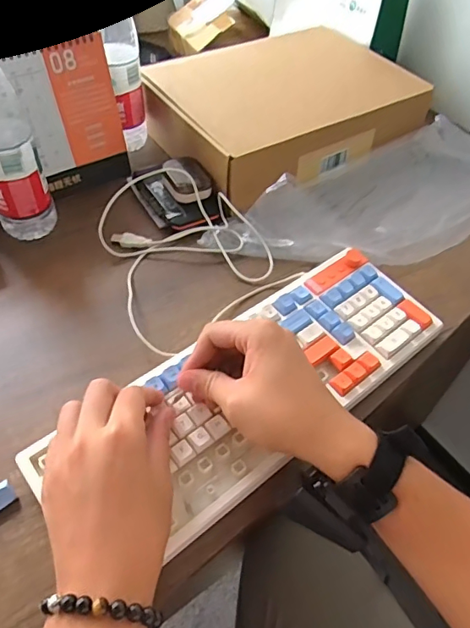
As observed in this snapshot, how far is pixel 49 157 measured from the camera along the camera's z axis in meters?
0.613

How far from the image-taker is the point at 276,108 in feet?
2.219

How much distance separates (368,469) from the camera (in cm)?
33.5

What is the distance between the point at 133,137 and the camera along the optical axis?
75.8 cm

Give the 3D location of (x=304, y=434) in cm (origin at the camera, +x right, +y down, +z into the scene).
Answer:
(5.0, 8.6, 35.0)

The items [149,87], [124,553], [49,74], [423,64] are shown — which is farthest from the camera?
[423,64]

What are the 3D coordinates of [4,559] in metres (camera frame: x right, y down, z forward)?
(-0.177, 0.189, 0.379)

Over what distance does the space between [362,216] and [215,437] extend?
1.253ft

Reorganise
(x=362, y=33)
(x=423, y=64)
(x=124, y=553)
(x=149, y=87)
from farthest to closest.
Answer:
(x=423, y=64) → (x=362, y=33) → (x=149, y=87) → (x=124, y=553)

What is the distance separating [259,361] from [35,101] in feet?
1.420

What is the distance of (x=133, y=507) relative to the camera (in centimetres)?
31.2

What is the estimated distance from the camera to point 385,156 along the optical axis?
0.734 metres

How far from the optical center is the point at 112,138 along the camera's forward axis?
650 millimetres

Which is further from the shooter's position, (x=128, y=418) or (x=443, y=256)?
(x=443, y=256)

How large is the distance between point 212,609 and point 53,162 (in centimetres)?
90.4

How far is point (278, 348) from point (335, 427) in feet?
0.230

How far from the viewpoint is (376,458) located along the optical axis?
339 millimetres

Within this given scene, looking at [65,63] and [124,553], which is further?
[65,63]

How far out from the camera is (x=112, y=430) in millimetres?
328

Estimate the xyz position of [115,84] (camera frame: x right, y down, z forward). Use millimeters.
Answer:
(-157, -301, 647)

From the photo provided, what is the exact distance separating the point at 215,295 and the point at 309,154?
23.8 cm

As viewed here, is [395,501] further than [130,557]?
Yes

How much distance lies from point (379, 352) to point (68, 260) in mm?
371
